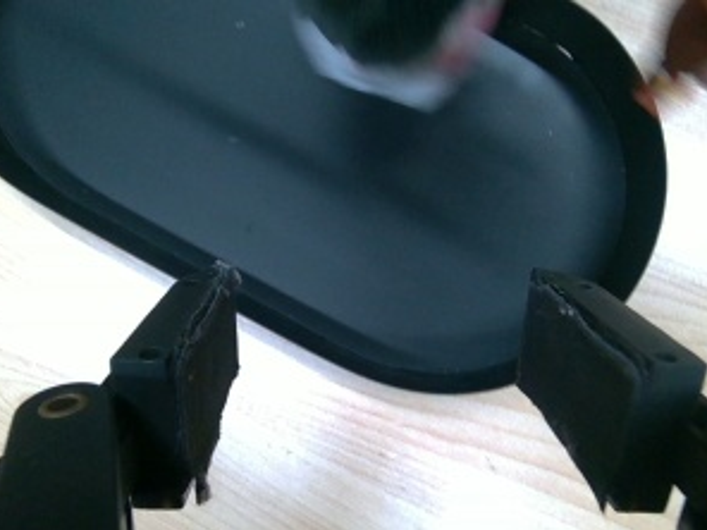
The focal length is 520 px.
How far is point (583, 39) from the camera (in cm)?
19.6
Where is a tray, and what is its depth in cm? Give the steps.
Location: (149, 111)
Opposite edges: (32, 195), (662, 195)
Apparent size = 662 - 32 = 630 px
Actual size ~ 24.6 cm
Distance = focal length * actual size / apparent size = 520 * 24.6 / 630 = 20.3 cm
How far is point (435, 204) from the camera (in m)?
0.214
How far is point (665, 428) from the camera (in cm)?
7.0
